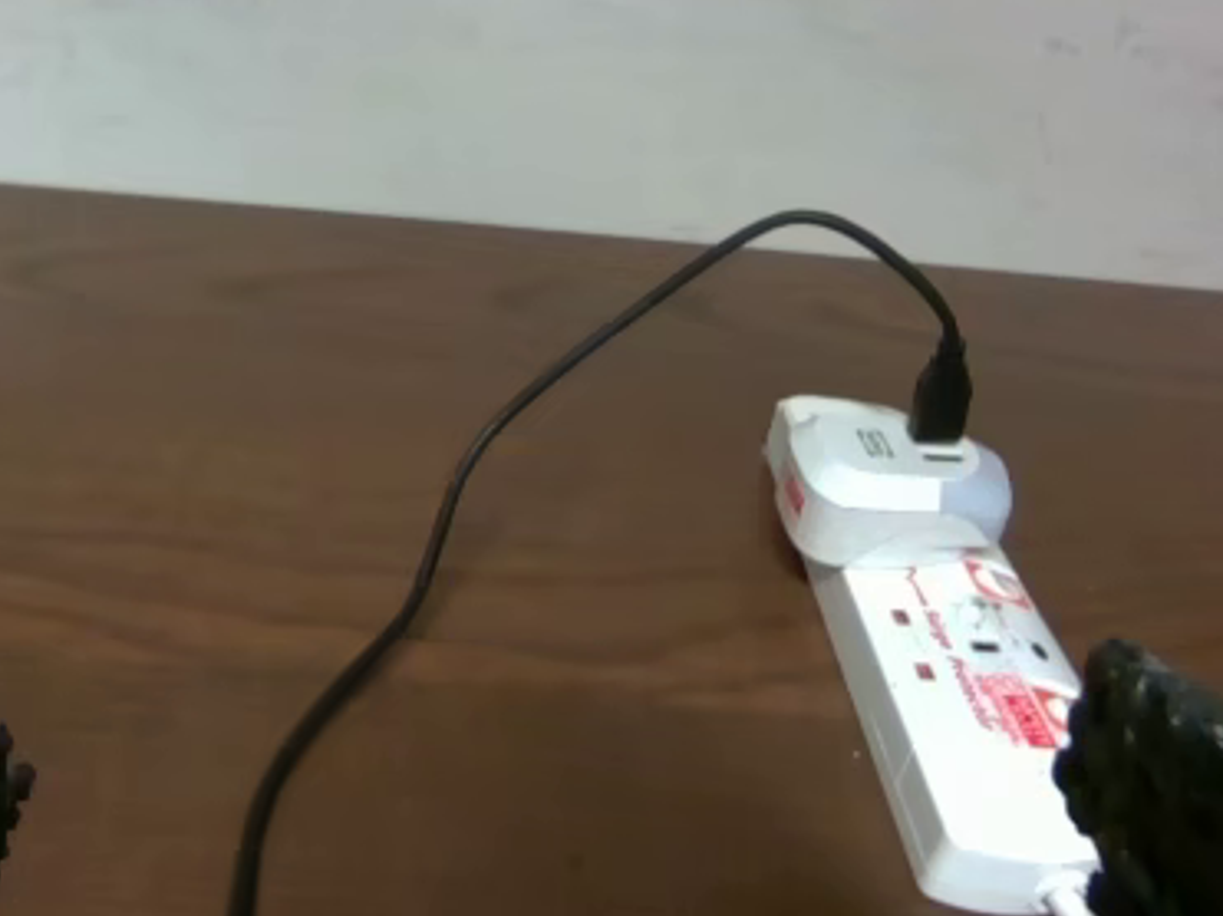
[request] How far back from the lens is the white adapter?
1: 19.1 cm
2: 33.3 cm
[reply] 2
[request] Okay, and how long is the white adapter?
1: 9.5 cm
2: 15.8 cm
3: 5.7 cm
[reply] 2
